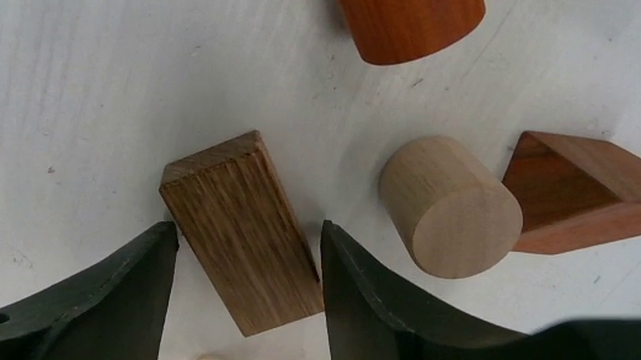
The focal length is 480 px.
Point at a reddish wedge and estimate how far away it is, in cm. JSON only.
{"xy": [581, 189], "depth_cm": 11.8}
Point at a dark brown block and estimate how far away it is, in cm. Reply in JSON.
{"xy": [242, 245], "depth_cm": 13.6}
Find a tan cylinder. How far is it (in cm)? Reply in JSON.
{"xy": [449, 205], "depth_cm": 11.8}
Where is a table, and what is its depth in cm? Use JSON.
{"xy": [58, 60], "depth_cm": 12.4}
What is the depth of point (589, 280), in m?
0.172
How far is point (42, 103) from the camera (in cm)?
12.9
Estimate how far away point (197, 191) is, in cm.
12.8
